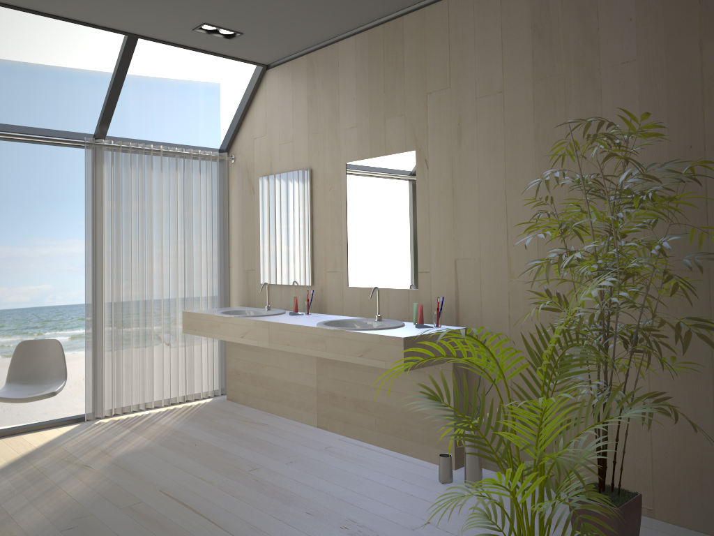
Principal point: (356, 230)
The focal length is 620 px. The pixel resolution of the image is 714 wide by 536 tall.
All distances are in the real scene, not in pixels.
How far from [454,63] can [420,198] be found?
2.70 ft

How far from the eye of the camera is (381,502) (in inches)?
118

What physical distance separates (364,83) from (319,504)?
263 cm

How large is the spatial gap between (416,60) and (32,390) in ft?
10.5

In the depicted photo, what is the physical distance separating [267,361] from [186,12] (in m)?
2.56

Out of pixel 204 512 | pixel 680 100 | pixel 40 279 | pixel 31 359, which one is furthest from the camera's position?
pixel 40 279

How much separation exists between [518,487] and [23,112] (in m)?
14.3

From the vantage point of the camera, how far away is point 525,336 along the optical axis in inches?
128

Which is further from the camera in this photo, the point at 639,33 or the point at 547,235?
the point at 547,235

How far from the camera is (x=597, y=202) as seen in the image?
9.78 ft

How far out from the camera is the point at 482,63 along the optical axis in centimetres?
348

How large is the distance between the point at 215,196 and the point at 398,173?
199cm

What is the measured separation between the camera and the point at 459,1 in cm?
361

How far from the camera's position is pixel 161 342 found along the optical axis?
4885 millimetres

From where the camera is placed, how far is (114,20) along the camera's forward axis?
13.2 ft

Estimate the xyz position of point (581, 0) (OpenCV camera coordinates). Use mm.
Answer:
(1109, -1140, 3054)

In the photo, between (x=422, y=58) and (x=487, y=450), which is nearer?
(x=487, y=450)

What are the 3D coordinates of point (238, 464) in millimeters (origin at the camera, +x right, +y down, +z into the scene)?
(-690, 1355, 3584)

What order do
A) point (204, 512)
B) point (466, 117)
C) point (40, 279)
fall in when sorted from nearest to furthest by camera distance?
point (204, 512)
point (466, 117)
point (40, 279)

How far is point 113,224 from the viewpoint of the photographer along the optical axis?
471 centimetres

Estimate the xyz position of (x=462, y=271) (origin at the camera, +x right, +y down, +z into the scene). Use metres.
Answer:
(0.61, 0.24, 3.57)

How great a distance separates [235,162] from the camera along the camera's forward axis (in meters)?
5.39
